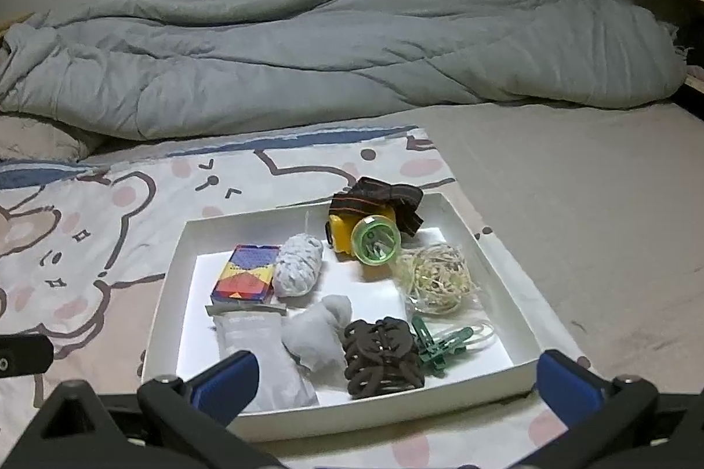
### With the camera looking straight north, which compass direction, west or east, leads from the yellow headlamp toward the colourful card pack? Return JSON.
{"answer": "west"}

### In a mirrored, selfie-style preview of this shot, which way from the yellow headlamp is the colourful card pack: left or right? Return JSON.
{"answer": "right"}

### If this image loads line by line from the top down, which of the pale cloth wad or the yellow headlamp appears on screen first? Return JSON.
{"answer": "the yellow headlamp"}

